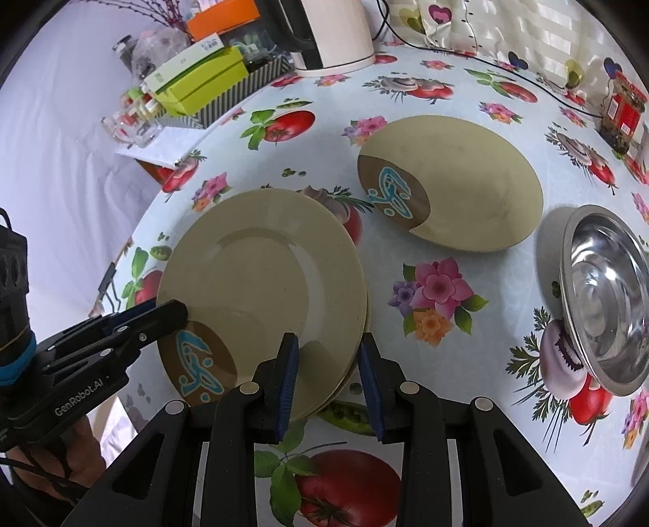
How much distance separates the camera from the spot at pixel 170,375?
Maybe 0.135 m.
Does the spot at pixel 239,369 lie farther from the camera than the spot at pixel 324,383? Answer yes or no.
yes
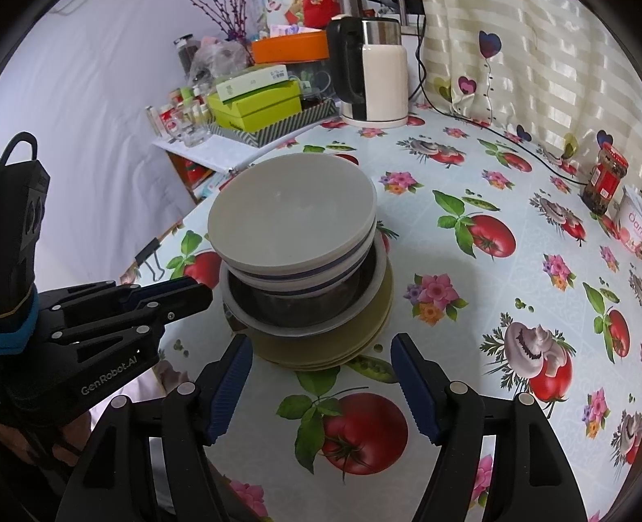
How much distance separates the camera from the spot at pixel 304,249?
Maybe 0.134 m.
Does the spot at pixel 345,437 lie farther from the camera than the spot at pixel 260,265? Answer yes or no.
yes
